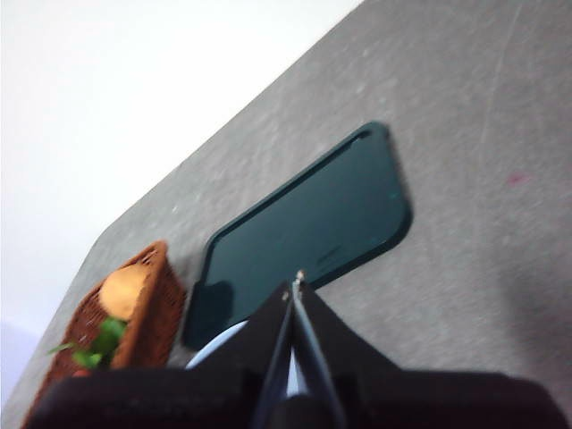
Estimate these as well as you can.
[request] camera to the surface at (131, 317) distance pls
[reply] The surface at (131, 317) lies at roughly 39.1 centimeters from the camera.
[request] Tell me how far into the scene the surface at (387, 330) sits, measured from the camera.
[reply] From where the picture was taken, the surface at (387, 330) is about 25.4 centimeters away.
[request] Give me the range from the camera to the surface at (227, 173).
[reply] The camera sees the surface at (227, 173) at a depth of 64.4 centimeters.
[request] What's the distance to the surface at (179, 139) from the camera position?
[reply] From where the picture was taken, the surface at (179, 139) is about 87.0 centimeters away.
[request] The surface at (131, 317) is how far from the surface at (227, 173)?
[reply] Between the surface at (227, 173) and the surface at (131, 317), the distance is 30.6 centimeters.
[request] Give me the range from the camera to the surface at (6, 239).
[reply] Judging by eye, the surface at (6, 239) is 107.7 centimeters from the camera.
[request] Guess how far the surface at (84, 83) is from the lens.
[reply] The distance between the lens and the surface at (84, 83) is 78.9 centimeters.
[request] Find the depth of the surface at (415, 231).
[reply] The camera's distance to the surface at (415, 231) comes out to 28.7 centimeters.
